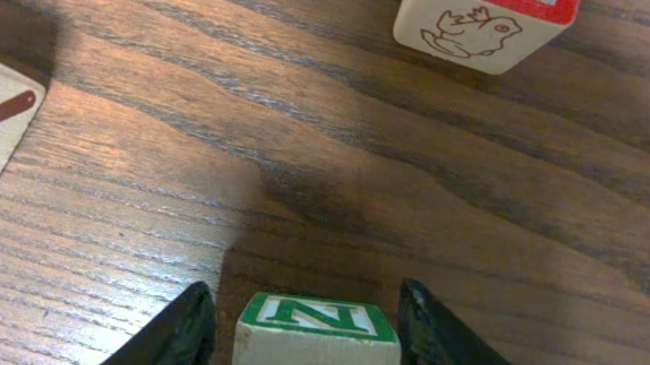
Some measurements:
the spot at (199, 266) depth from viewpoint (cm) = 11
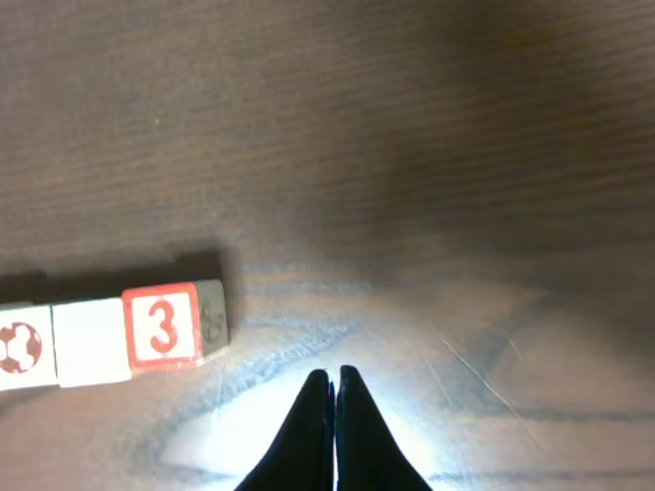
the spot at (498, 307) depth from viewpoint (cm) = 18
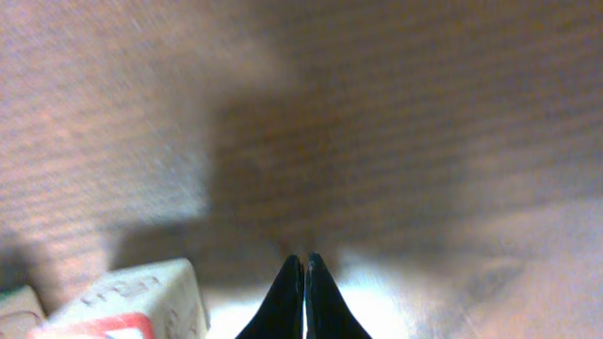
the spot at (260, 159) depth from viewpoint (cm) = 10
